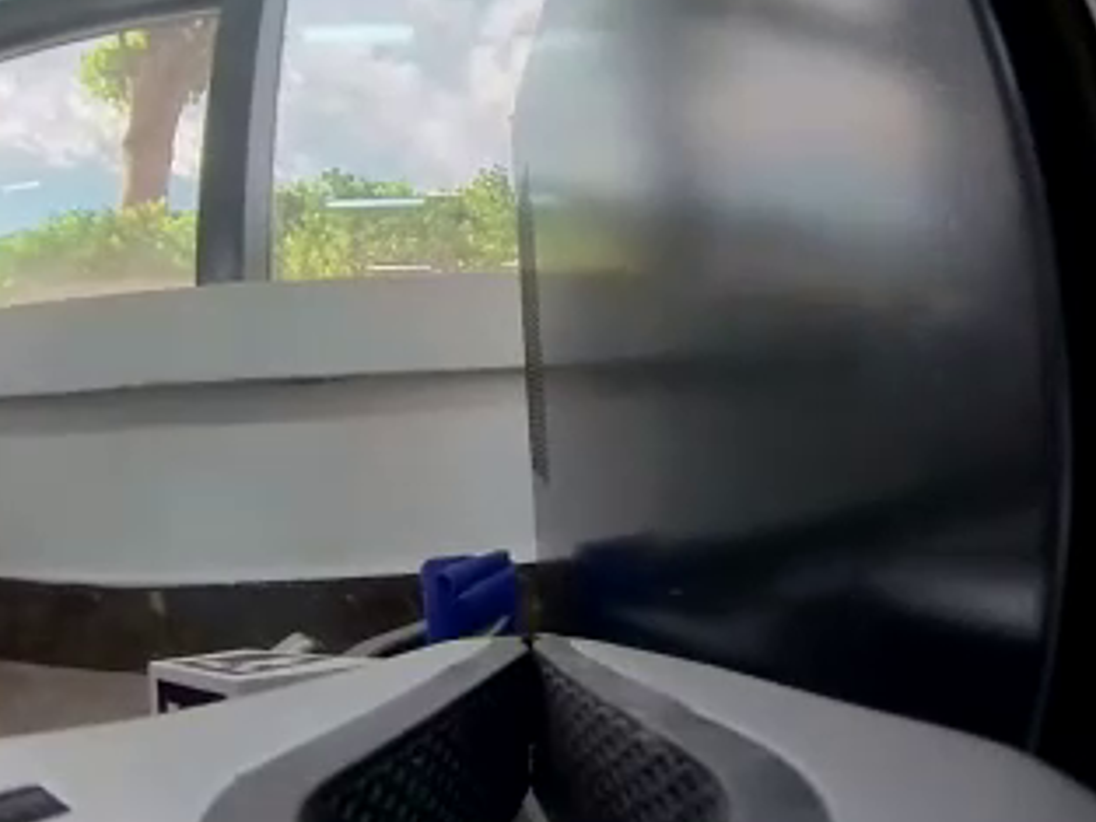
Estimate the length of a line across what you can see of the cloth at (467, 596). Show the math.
True size ≈ 5.9 cm
Edge pixels: (423, 601), (521, 592)
Size in the image = √((521 - 423)² + (601 - 592)²) = 98 px
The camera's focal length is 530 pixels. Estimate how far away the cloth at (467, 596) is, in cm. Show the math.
Distance from the camera = focal length × true size / size in the image = 530 × 5.9 / 98 = 31.9 cm
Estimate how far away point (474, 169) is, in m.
0.87
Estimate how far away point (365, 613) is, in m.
0.48
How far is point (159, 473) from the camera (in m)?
0.46
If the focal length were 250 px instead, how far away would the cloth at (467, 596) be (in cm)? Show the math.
Distance from the camera = focal length × true size / size in the image = 250 × 5.9 / 98 = 15.1 cm
